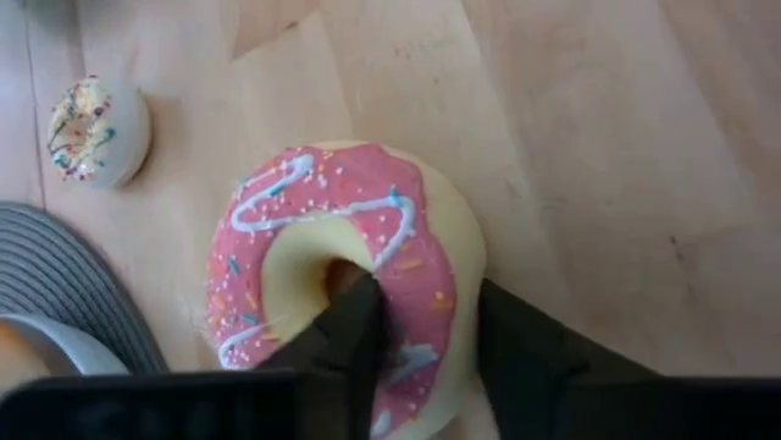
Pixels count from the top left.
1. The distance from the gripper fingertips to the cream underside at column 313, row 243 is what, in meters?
0.035 m, roughly.
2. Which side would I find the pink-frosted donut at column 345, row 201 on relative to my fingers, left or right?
From what I can see, left.
